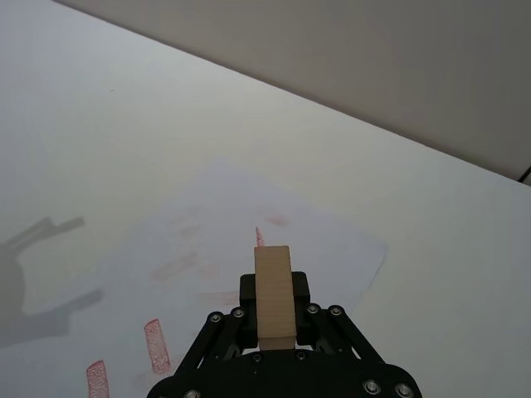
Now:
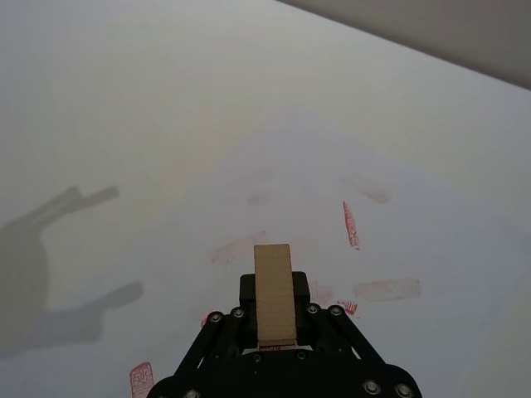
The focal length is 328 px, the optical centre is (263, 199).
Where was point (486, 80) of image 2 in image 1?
[376, 130]
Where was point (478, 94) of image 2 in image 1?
[369, 140]
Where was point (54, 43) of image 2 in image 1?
[32, 100]
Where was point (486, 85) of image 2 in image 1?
[375, 133]
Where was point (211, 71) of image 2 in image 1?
[165, 124]
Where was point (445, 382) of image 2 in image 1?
hidden
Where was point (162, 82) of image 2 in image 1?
[124, 132]
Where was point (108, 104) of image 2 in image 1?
[78, 151]
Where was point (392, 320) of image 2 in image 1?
hidden
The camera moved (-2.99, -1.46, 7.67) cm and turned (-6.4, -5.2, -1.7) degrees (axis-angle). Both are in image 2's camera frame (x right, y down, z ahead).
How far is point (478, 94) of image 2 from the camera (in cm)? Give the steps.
Match in image 1: (369, 140)
Lens distortion: small
Without the rotation = (369, 140) rotated by (6.4, 5.2, 1.7) degrees = (409, 102)
Disparity in x = 409 - 478 = -69 px
Pixels from centre = 409 - 263 = 146 px
Depth = (focal length · move right - pixels from centre · move ahead) / disparity = (328 · (-2.99) - 146 · 7.67) / (-69) = (-980.72 - 1119.82) / (-69) = -2100.54 / (-69) = 30.4 cm
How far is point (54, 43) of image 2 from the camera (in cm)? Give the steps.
Match in image 1: (32, 100)
Lens distortion: small
Without the rotation = (32, 100) rotated by (6.4, 5.2, 1.7) degrees = (69, 59)
Disparity in y = 59 - 43 = 16 px
Pixels from centre = 59 - 199 = -140 px
Depth = (focal length · move down - pixels from centre · move ahead) / disparity = (328 · (-1.46) - (-140) · 7.67) / 16 = (-478.88 - (-1073.8)) / 16 = 594.92 / 16 = 37.2 cm
